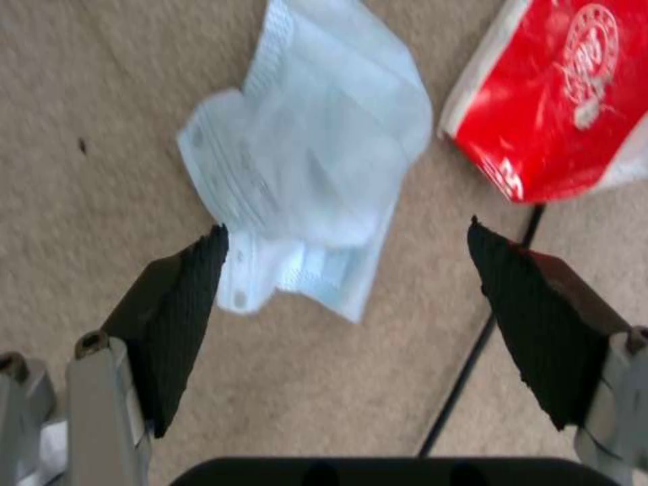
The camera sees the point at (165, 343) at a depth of 8.5 centimeters.
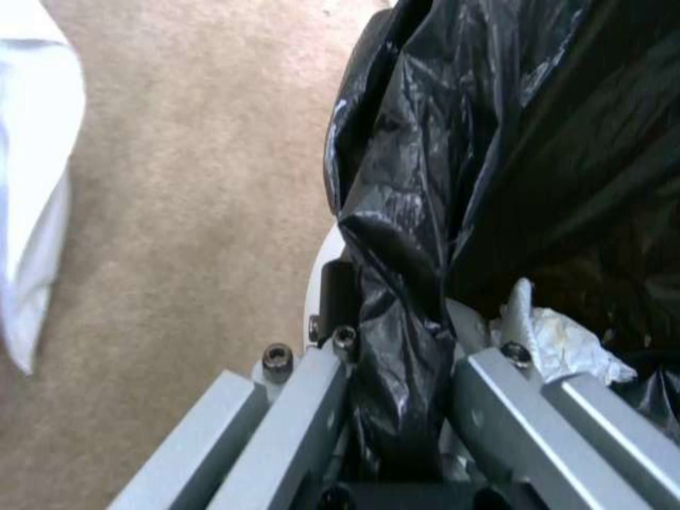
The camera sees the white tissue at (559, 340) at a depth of 21.7 centimeters.
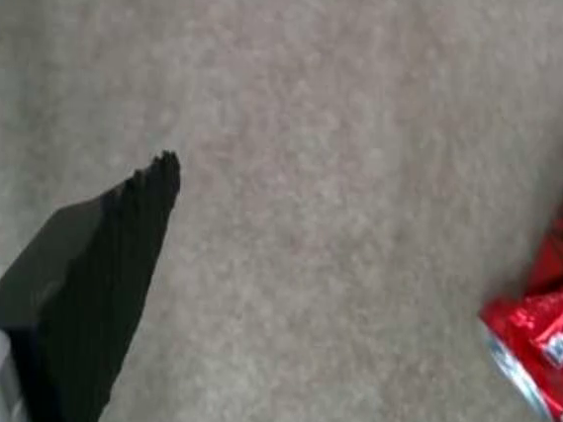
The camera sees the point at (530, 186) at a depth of 25.0 centimeters.
